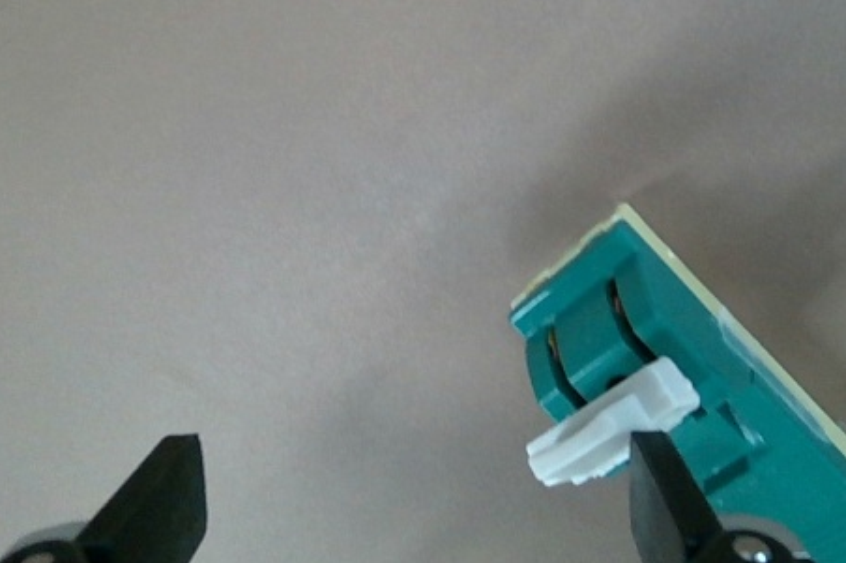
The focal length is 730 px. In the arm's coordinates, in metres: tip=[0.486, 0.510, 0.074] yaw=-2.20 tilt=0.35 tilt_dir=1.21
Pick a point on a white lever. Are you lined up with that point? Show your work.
White lever: at (586, 444)
Where the gripper would land: (507, 319)
Offset right in the picture ~ 0.036 m
Offset up in the picture ~ -0.005 m
Picture right, in the arm's axes = (cos(yaw), sin(yaw)) = (cos(-2.20), sin(-2.20)) = (-0.589, -0.808)
Picture up, in the arm's axes = (-sin(yaw), cos(yaw)) = (0.808, -0.589)
Move = offset right * picture right + offset up * picture up = 0.036 * (-0.589, -0.808) + (-0.005) * (0.808, -0.589) = (-0.025, -0.026) m
New position = tip + move = (0.486, 0.510) + (-0.025, -0.026) = (0.461, 0.484) m
Length of the move = sqrt((-0.025)**2 + (-0.026)**2) = 0.036 m
Lined up (within 0.02 m)? 0.036 >= 0.02, so no
